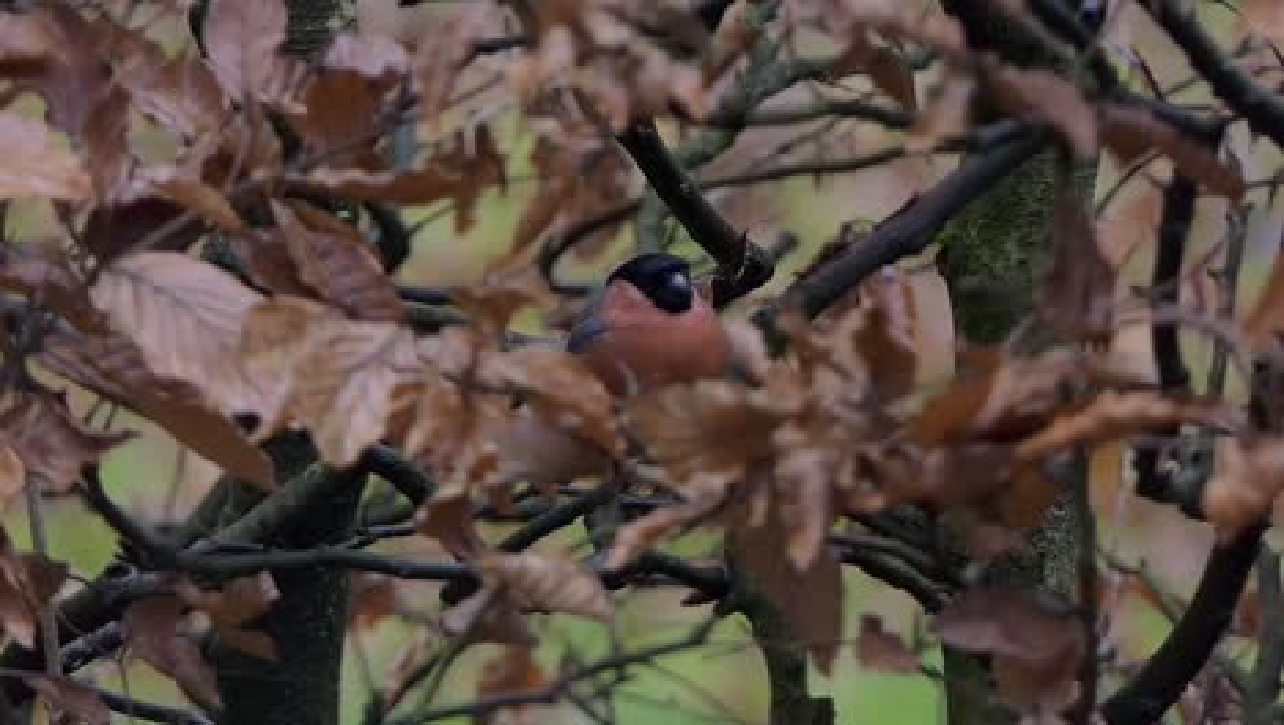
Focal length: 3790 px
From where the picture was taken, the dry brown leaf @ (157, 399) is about four feet away.
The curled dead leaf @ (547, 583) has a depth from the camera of four feet.
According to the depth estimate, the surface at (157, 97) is five feet from the camera.
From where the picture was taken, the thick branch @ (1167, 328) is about four feet away.
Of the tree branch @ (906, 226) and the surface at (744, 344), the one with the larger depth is the tree branch @ (906, 226).
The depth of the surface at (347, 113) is five feet.
